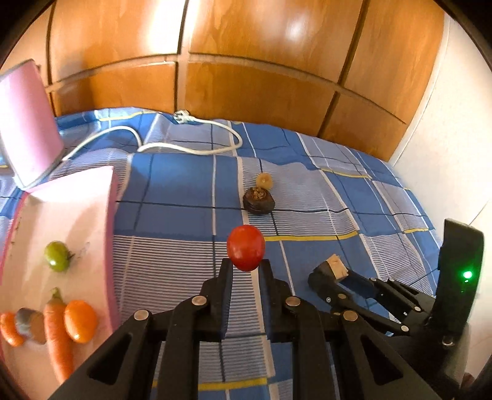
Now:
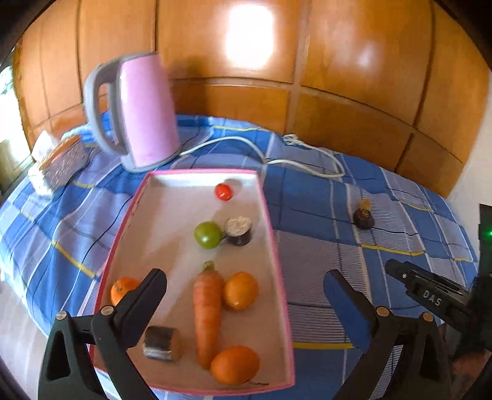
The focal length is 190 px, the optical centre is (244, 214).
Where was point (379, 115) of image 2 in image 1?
[292, 73]
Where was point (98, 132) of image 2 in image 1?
out of view
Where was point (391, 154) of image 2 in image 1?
[311, 117]
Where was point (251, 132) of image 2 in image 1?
[136, 117]
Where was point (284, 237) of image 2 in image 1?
[139, 243]
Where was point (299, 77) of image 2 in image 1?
[187, 45]
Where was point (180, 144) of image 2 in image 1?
[62, 149]
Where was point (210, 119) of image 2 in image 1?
[95, 113]
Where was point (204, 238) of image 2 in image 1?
[52, 262]
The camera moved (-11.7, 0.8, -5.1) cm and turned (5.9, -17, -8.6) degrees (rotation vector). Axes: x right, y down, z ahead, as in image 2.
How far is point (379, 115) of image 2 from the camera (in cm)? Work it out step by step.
Same point in image 1: (292, 73)
Lens distortion: too large to triangulate
Depth ≈ 36.5 cm
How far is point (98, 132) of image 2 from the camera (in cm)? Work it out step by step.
Same point in image 1: out of view, so can't triangulate
Depth ≈ 21.8 cm
